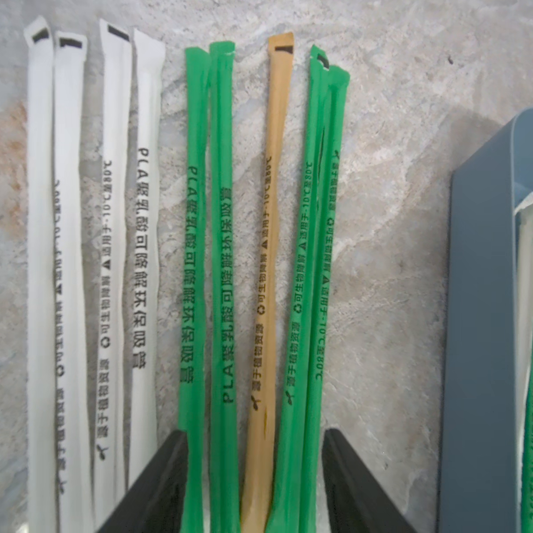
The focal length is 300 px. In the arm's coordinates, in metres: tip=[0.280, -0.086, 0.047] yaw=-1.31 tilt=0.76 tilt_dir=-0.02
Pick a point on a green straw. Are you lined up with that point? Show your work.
Green straw: at (223, 389)
Spot straight below the gripper: (239, 419)
Gap right in the image ≈ -0.007 m
Gap up in the image ≈ 0.011 m
Image right, in the arm's axes = (cos(yaw), sin(yaw)) = (cos(-1.31), sin(-1.31)) = (0.258, -0.966)
Image up, in the arm's axes = (-sin(yaw), cos(yaw)) = (0.966, 0.258)
Move = gap right * image right + gap up * image up = -0.007 * (0.258, -0.966) + 0.011 * (0.966, 0.258) = (0.009, 0.010) m
Goal = tip + move = (0.280, -0.086) + (0.009, 0.010) = (0.289, -0.076) m
Length of the move = sqrt(0.009^2 + 0.010^2) = 0.013 m
Lined up (within 0.02 m)? 0.013 < 0.02, so yes
